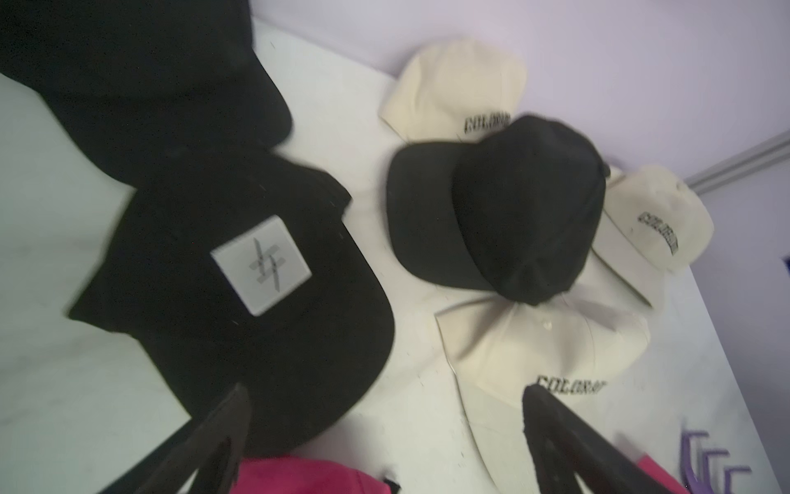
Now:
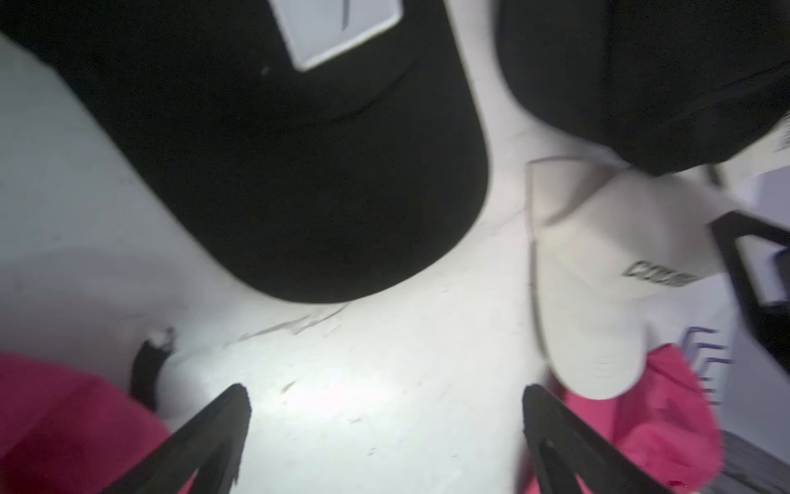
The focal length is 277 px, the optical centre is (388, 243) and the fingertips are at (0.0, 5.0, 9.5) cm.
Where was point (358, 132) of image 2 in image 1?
[293, 334]
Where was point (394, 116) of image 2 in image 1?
[315, 319]
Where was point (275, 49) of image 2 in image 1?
[241, 310]
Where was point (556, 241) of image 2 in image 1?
[470, 370]
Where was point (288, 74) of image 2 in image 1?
[249, 319]
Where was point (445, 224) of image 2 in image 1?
[357, 381]
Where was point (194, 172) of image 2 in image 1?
[197, 377]
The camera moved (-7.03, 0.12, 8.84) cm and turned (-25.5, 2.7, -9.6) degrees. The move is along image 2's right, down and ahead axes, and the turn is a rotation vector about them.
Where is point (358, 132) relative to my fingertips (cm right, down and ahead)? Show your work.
In image 1: (293, 334)
Lens distortion: small
Corrected for the turn = (293, 334) rotated by (25.5, -2.7, 9.6) degrees = (278, 191)
Disparity in x = 278 - 358 = -80 px
Pixels from centre = 278 - 388 = -110 px
Depth = (focal length · move right - pixels from centre · move ahead) / disparity = (277 · (-7.03) - (-110) · 8.84) / (-80) = (-1947.31 - (-972.4)) / (-80) = -974.91 / (-80) = 12.2 cm
Right of the camera ≈ -1.3 cm
Down from the camera ≈ -4.6 cm
From the fingertips = (right, down, depth) - fingertips = (-1.3, -4.6, 12.2) - (0.0, 5.0, 9.5) = (-1.3, -9.6, 2.7) cm
Between the fingers? no
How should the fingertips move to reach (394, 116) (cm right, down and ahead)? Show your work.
In image 1: (315, 319)
Lens distortion: small
Corrected for the turn = (315, 319) rotated by (25.5, -2.7, 9.6) degrees = (300, 180)
Disparity in x = 300 - 394 = -94 px
Pixels from centre = 300 - 388 = -88 px
Depth = (focal length · move right - pixels from centre · move ahead) / disparity = (277 · (-7.03) - (-88) · 8.84) / (-94) = (-1947.31 - (-777.92)) / (-94) = -1169.39 / (-94) = 12.4 cm
Right of the camera ≈ 0.3 cm
Down from the camera ≈ -5.3 cm
From the fingertips = (right, down, depth) - fingertips = (0.3, -5.3, 12.4) - (0.0, 5.0, 9.5) = (0.3, -10.3, 2.9) cm
Between the fingers? no
